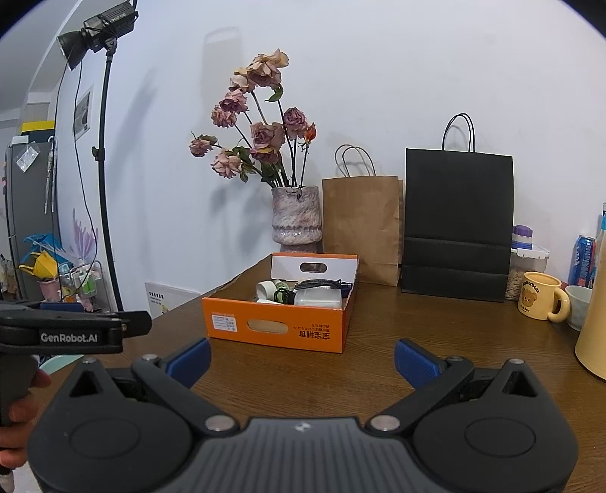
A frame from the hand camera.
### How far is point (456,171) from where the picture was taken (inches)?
20.5 in

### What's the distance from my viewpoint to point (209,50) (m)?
0.792 m

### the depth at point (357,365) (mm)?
371 mm

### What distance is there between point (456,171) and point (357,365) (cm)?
45.9 cm

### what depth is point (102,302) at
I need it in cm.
159.7 cm

